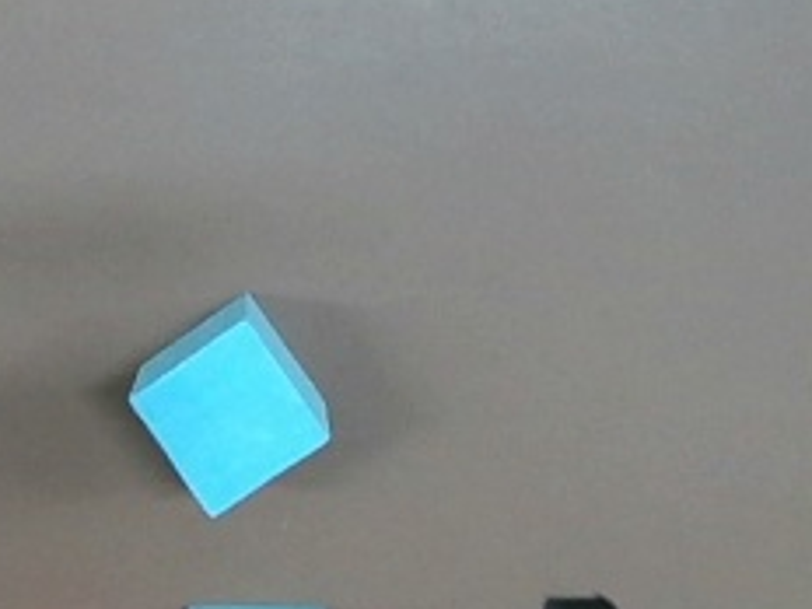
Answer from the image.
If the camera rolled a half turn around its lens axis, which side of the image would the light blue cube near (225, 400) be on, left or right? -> right
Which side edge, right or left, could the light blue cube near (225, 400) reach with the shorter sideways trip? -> left
